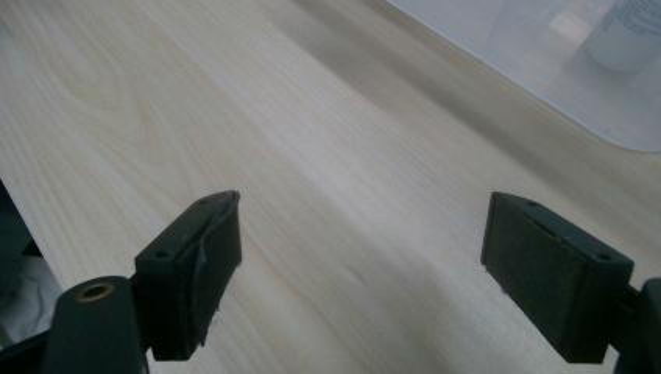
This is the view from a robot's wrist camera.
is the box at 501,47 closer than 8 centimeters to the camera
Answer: no
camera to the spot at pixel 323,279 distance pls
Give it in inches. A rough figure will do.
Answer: roughly 5 inches
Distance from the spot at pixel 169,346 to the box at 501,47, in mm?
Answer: roughly 192 millimeters
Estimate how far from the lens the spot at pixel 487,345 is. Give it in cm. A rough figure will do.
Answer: roughly 12 centimeters
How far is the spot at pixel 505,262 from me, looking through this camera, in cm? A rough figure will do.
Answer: roughly 9 centimeters
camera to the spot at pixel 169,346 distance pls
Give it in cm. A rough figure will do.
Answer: roughly 7 centimeters
